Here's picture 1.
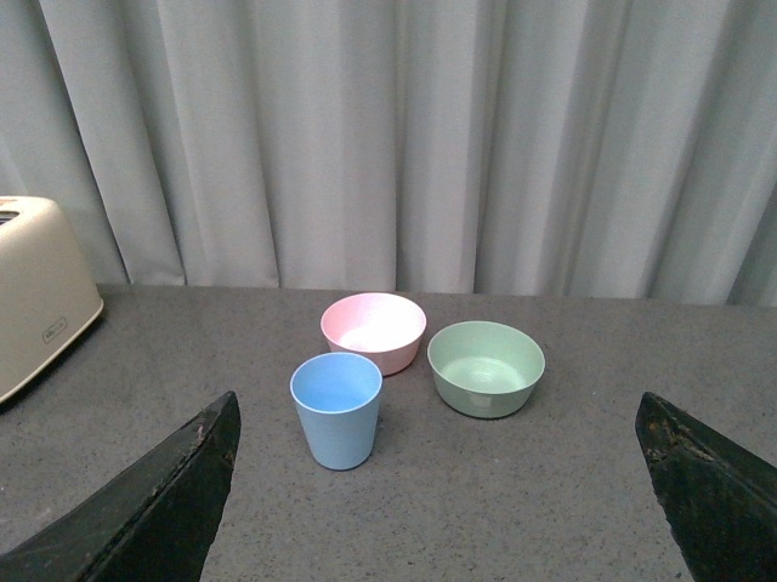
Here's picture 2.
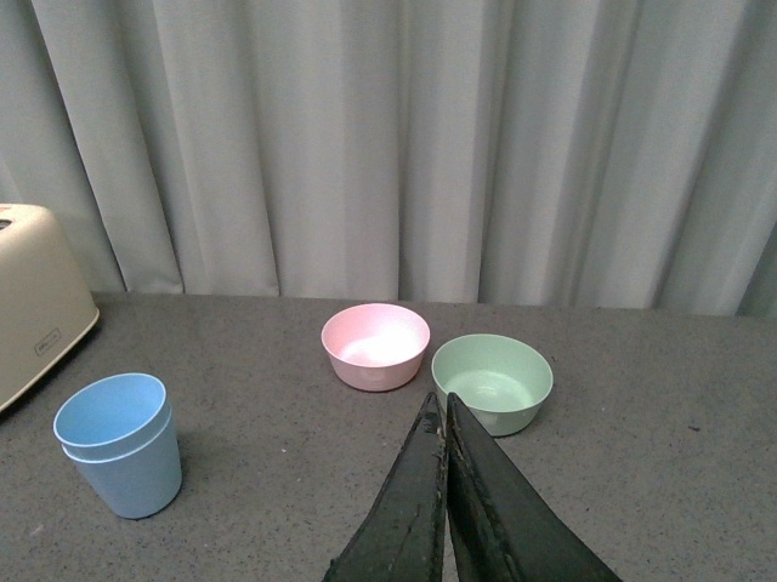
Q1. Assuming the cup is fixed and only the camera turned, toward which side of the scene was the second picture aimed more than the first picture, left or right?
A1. right

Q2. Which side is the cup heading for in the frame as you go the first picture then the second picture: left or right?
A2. left

